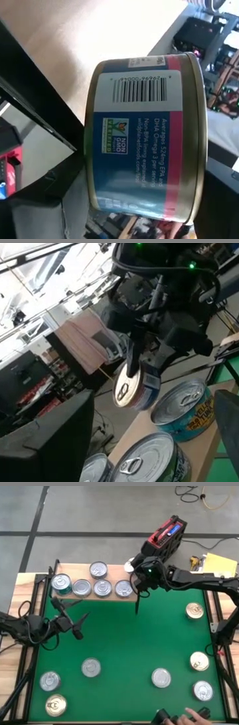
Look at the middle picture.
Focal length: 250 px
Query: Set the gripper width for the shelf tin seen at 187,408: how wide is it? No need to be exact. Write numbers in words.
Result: seven centimetres
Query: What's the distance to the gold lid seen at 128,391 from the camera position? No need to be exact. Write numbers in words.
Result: thirty-eight centimetres
